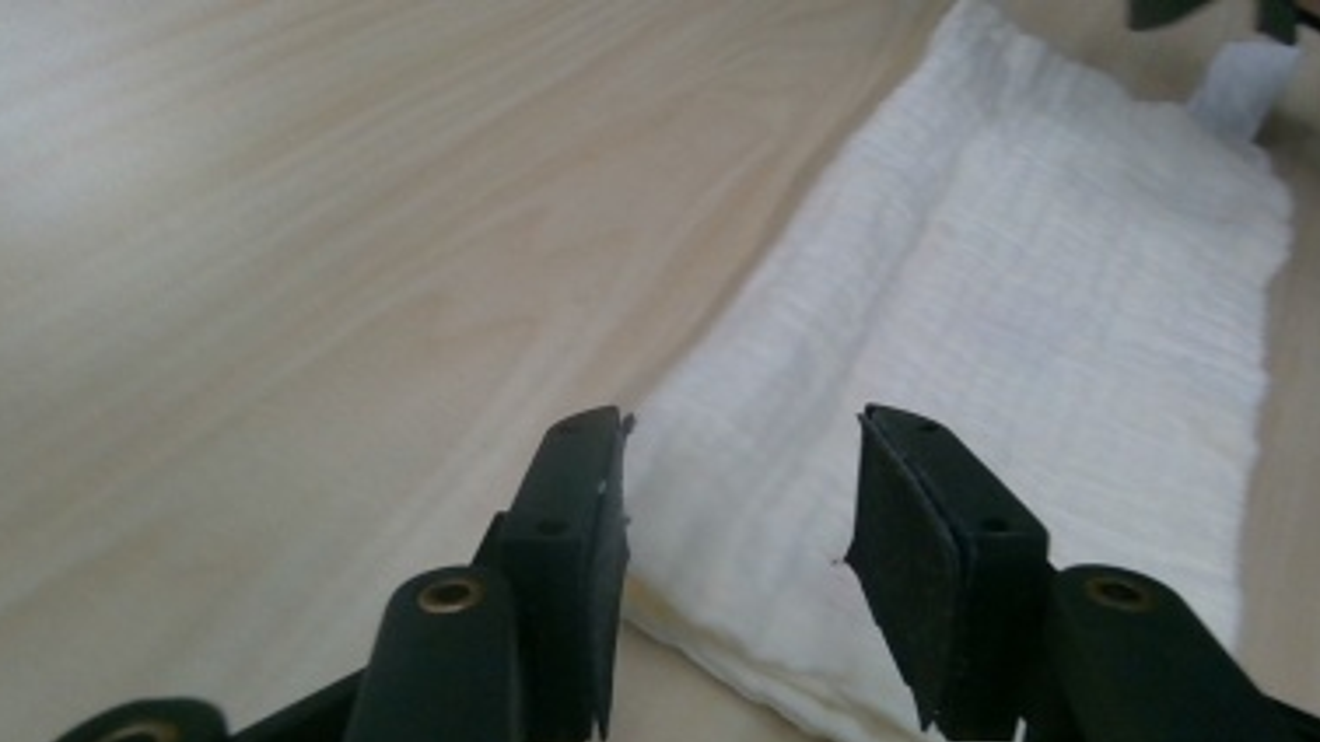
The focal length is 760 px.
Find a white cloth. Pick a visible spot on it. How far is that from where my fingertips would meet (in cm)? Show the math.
Where the fingertips would meet: at (733, 470), depth ≈ 11.4 cm
White cloth: at (1048, 330), depth ≈ 22.4 cm
Ahead = object depth − fingertip depth = 22.4 − 11.4 = 11.0 cm
Right of the fingertips ≈ 10.2 cm
Down from the fingertips ≈ -3.4 cm
Distance = √(ahead² + right² + down²) = √(11.0² + 10.2² + (-3.4)²) = 15.4 cm
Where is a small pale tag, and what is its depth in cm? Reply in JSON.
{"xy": [1241, 82], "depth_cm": 34.1}
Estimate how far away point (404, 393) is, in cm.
16.7
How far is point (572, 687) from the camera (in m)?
0.074
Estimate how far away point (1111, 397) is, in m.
0.215
